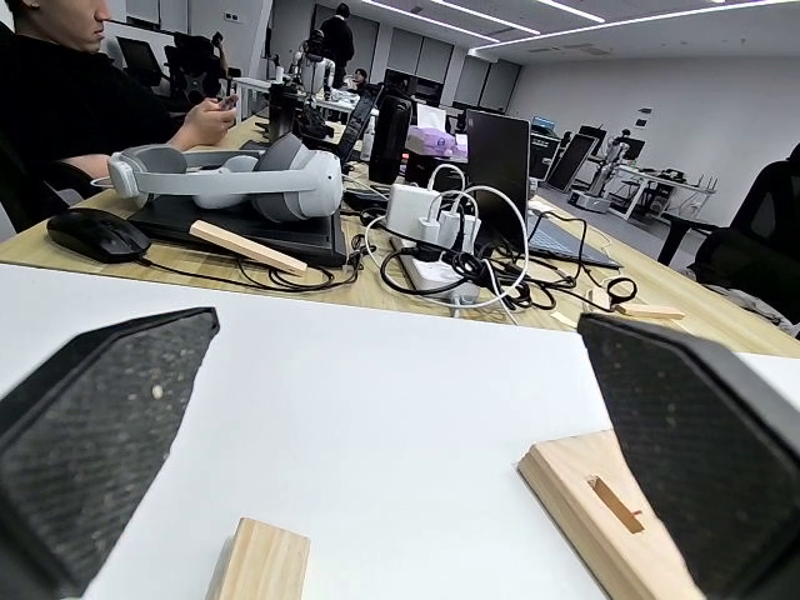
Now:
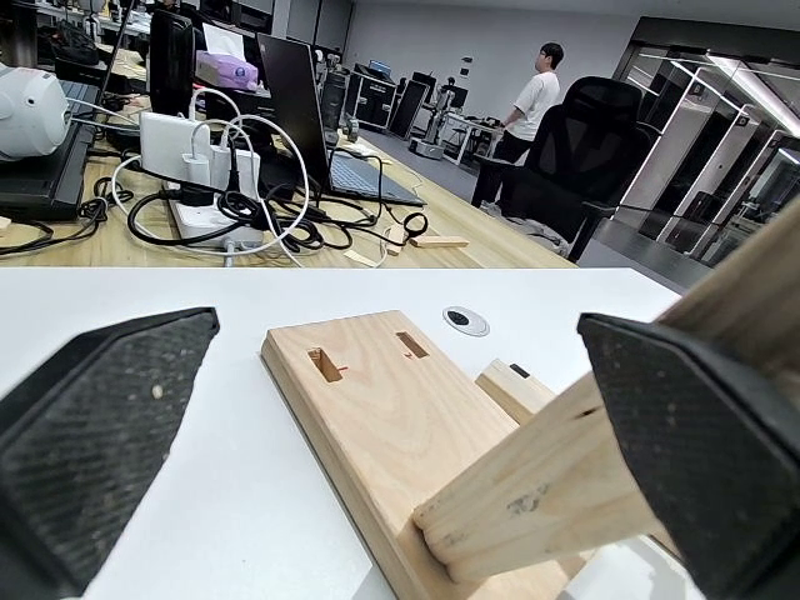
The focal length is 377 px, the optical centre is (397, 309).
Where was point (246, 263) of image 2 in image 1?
[467, 315]
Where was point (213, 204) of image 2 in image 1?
[439, 260]
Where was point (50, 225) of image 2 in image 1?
[330, 271]
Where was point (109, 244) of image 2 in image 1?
[368, 289]
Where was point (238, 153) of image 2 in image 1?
[466, 218]
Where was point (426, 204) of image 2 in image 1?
[622, 266]
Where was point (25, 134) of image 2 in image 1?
[320, 201]
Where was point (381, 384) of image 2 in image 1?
hidden
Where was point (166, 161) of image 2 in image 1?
[406, 223]
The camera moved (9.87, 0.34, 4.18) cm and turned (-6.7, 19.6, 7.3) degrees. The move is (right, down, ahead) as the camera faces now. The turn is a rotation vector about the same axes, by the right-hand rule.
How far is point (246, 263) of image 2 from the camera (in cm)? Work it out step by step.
Match in image 1: (467, 315)
Lens distortion: small
Corrected for the turn = (467, 315) rotated by (6.7, -19.6, -7.3) degrees = (334, 270)
Parallax in x = 334 - 246 = 88 px
Pixels from centre = 334 - 397 = -63 px
Depth = (focal length * move right - pixels from centre * move ahead) / parallax = (377 * 9.87 - (-63) * 4.18) / 88 = (3720.99 - (-263.34)) / 88 = 3984.33 / 88 = 45.3 cm
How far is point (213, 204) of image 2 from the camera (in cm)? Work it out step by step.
Match in image 1: (439, 260)
Lens distortion: small
Corrected for the turn = (439, 260) rotated by (6.7, -19.6, -7.3) degrees = (298, 215)
Parallax in x = 298 - 213 = 85 px
Pixels from centre = 298 - 397 = -99 px
Depth = (focal length * move right - pixels from centre * move ahead) / parallax = (377 * 9.87 - (-99) * 4.18) / 85 = (3720.99 - (-413.82)) / 85 = 4134.81 / 85 = 48.6 cm
